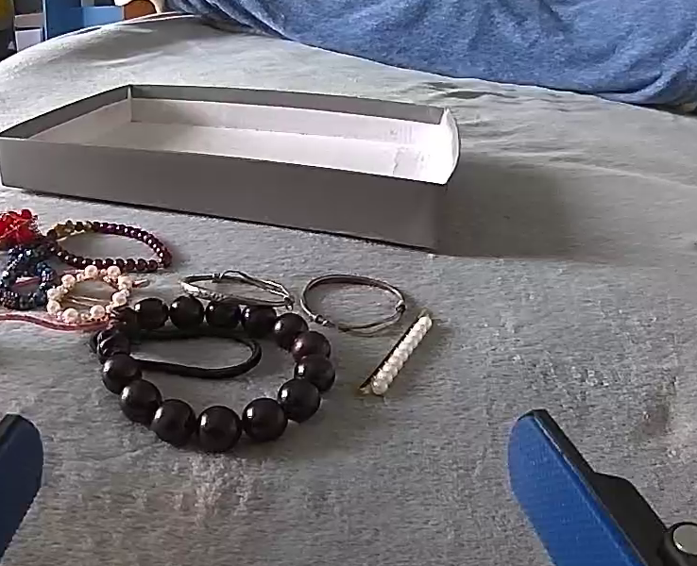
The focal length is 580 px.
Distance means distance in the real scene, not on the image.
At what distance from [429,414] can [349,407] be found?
28 mm

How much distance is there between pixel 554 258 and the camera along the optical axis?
0.32m

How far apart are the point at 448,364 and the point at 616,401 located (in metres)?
0.07

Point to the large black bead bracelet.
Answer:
(220, 369)

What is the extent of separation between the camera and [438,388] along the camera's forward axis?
0.702ft

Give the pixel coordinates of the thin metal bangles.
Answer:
[353, 303]

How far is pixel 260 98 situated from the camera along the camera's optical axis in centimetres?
47.4

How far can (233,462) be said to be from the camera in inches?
6.72

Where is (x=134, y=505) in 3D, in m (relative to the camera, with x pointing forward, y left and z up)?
(0.150, 0.059, -0.065)

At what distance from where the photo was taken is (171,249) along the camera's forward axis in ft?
0.95

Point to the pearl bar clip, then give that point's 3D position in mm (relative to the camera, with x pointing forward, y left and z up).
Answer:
(401,356), at (224, -21, -28)

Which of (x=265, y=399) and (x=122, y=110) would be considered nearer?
(x=265, y=399)

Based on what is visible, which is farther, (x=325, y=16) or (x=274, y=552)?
(x=325, y=16)

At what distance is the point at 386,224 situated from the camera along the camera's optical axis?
30.6 centimetres

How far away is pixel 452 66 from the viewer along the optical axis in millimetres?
962

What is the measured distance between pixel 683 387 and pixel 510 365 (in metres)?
0.08

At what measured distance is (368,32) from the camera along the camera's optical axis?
3.232 ft

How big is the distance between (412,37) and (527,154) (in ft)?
1.83

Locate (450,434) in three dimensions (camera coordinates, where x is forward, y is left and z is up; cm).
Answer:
(19.2, -3.5, -5.1)
